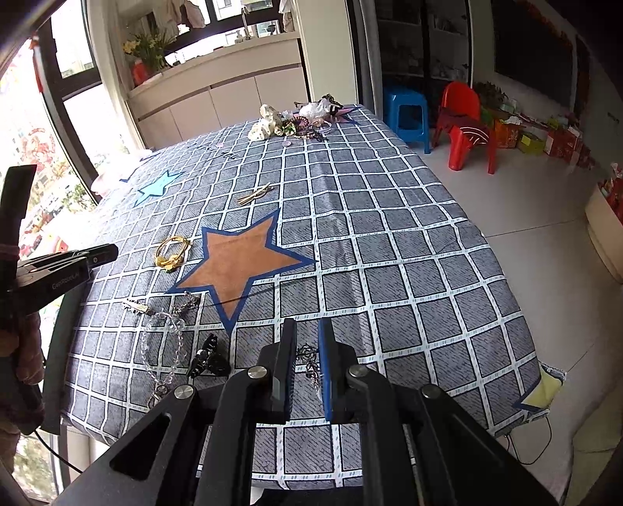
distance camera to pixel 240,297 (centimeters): 22
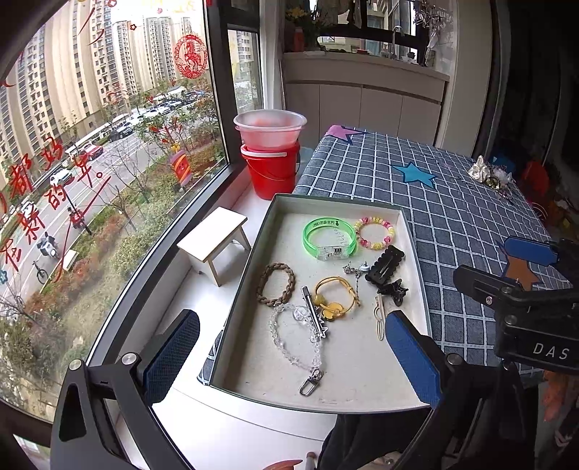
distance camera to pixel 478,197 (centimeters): 41
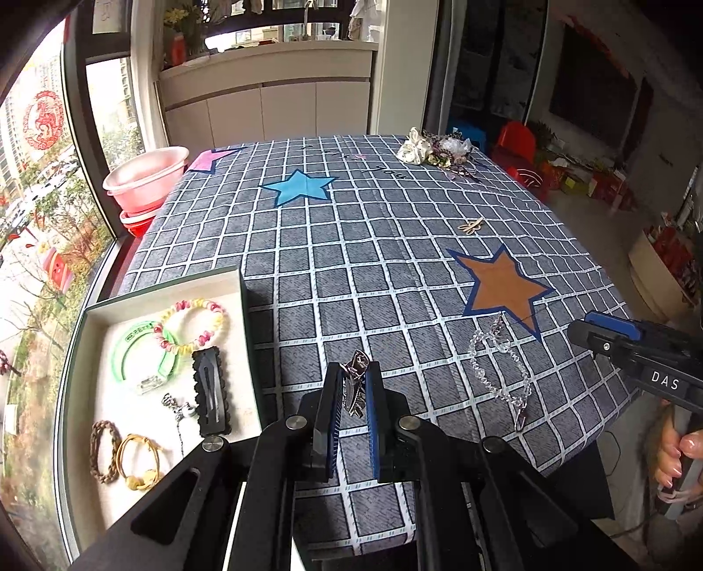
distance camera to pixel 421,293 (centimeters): 28
